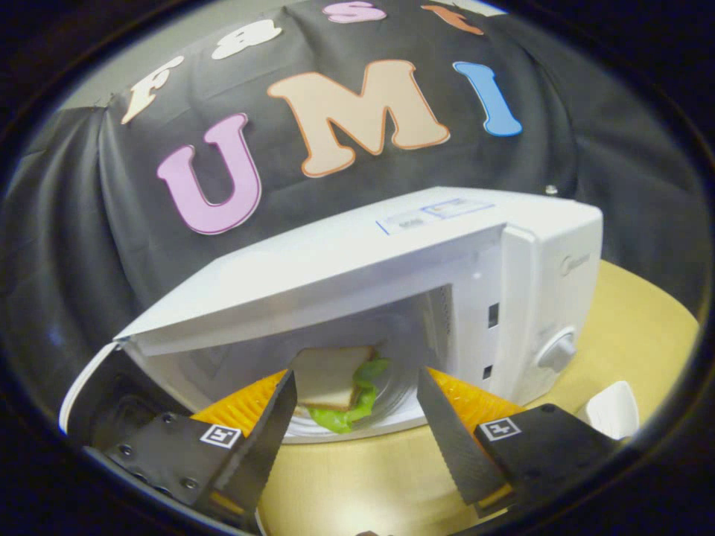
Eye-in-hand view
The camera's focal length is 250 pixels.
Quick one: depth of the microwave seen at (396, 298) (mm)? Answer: Around 142 millimeters.
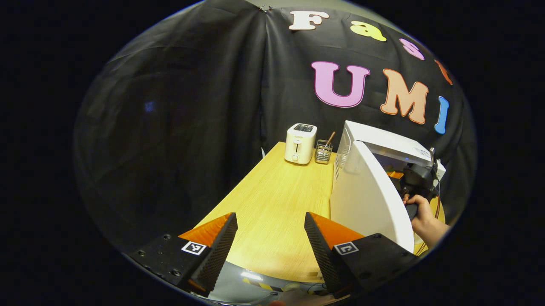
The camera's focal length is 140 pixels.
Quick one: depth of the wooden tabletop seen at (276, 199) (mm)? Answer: Around 427 millimeters.
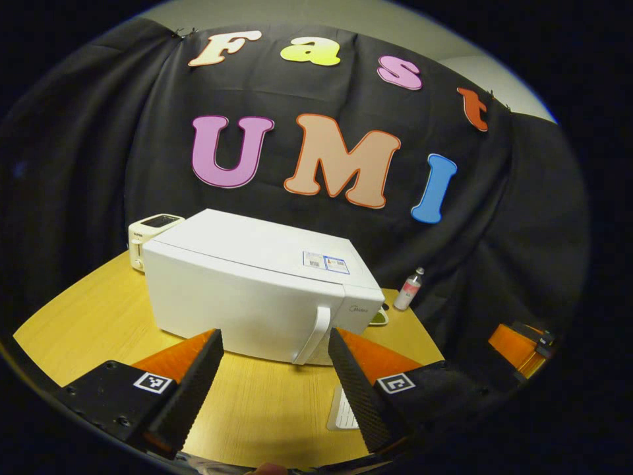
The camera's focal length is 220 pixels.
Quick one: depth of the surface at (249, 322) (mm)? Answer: Around 305 millimeters.
